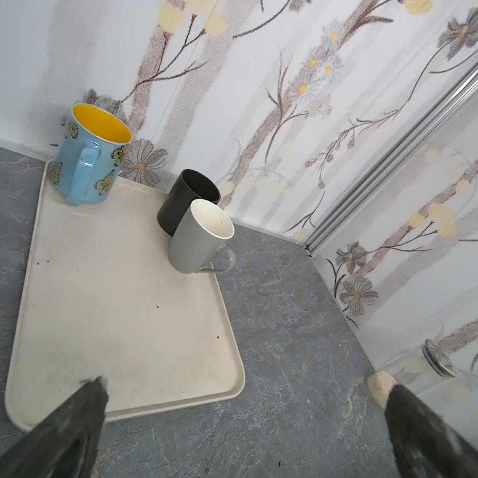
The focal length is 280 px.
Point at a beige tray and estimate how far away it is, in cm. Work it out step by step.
Location: (127, 320)
Opposite edges: (22, 294), (231, 330)
Span in pixels = √((231 − 22)² + (330 − 294)²) = 212 px
Actual span ≈ 27.4 cm
Distance = focal length × actual span / span in pixels = 280 × 27.4 / 212 = 36.2 cm
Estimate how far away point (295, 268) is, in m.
0.745
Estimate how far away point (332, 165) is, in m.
0.774
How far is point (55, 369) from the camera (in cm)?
27.7
